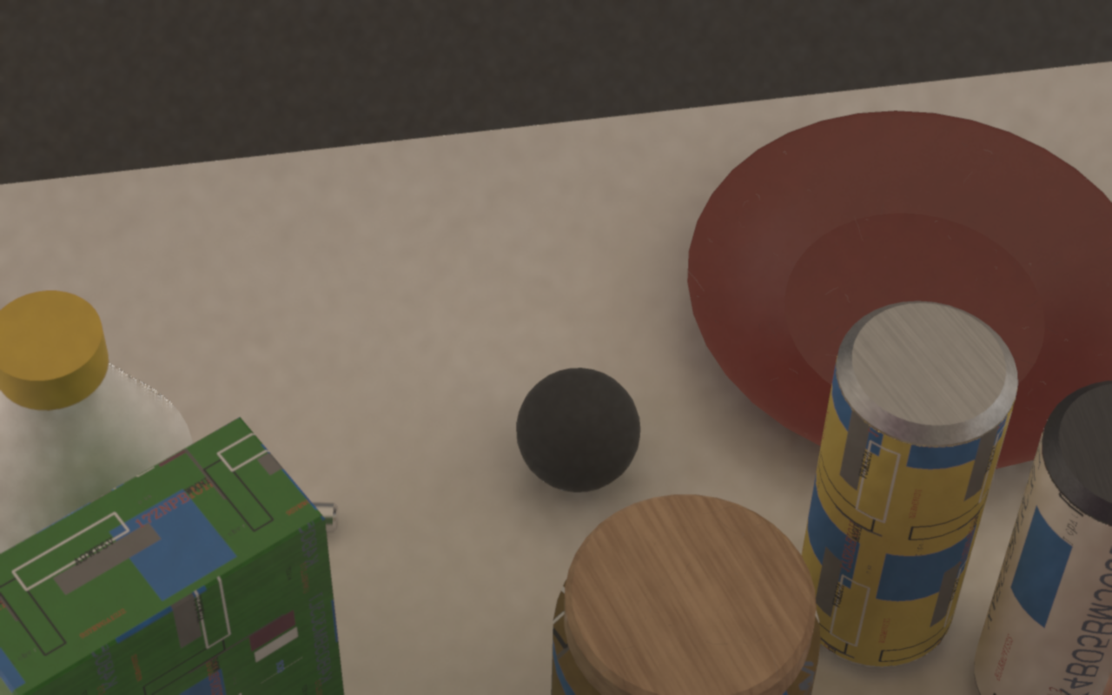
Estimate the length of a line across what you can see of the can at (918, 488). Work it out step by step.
Real size ≈ 5.2 cm
Opposite edges: (817, 463), (984, 505)
Size in pixels = √((984 − 817)² + (505 − 463)²) = 172 px
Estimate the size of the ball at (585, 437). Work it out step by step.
Real size ≈ 4.2 cm
Opposite edges: (534, 386), (622, 474)
Size in pixels = √((622 − 534)² + (474 − 386)²) = 124 px
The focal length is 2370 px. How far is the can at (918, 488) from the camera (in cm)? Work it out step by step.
Distance = focal length × real size / size in pixels = 2370 × 5.2 / 172 = 71.7 cm
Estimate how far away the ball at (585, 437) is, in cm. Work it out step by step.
Distance = focal length × real size / size in pixels = 2370 × 4.2 / 124 = 80.3 cm
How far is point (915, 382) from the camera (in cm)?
68.6
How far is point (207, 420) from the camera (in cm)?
83.8
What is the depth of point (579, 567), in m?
0.692
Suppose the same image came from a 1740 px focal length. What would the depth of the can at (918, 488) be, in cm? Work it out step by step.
Distance = focal length × real size / size in pixels = 1740 × 5.2 / 172 = 52.6 cm
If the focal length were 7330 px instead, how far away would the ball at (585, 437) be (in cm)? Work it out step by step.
Distance = focal length × real size / size in pixels = 7330 × 4.2 / 124 = 248.3 cm
